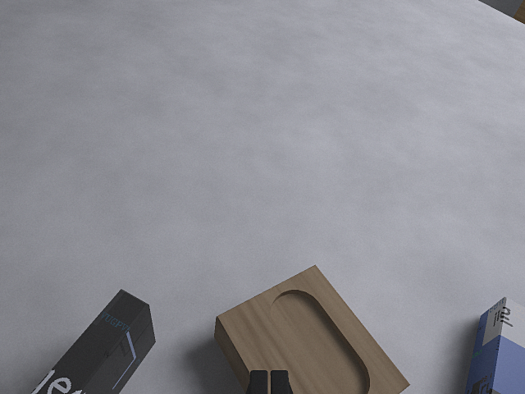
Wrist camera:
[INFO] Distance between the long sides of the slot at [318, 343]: 0.026 meters
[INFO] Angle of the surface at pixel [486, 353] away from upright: 0 degrees
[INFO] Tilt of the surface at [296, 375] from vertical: 90 degrees
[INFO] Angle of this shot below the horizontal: 48 degrees
